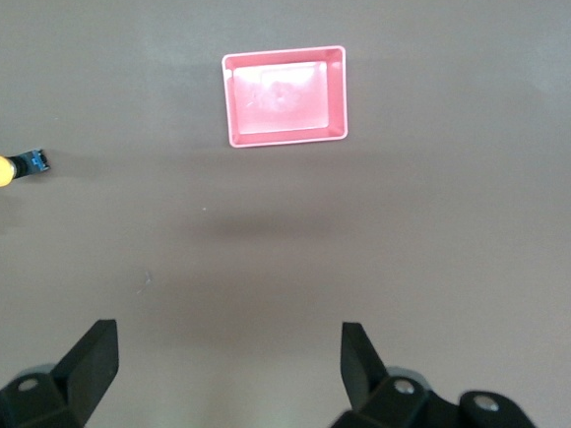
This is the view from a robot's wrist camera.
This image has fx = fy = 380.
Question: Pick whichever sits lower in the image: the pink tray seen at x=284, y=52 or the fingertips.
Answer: The fingertips.

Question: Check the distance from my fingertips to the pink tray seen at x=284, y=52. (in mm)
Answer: 367mm.

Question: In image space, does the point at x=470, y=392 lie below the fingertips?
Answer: Yes.

